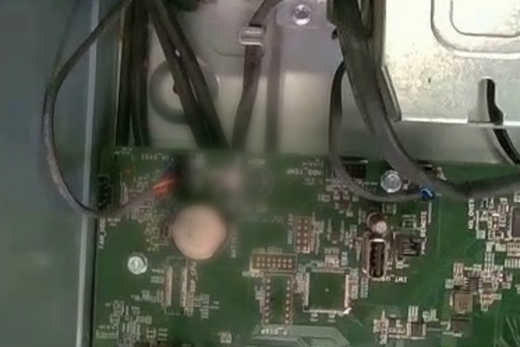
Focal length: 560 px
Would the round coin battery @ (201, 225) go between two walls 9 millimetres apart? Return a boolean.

False

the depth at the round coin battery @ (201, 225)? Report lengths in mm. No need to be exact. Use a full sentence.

Along the camera's viewing axis, the round coin battery @ (201, 225) is 203 millimetres out.

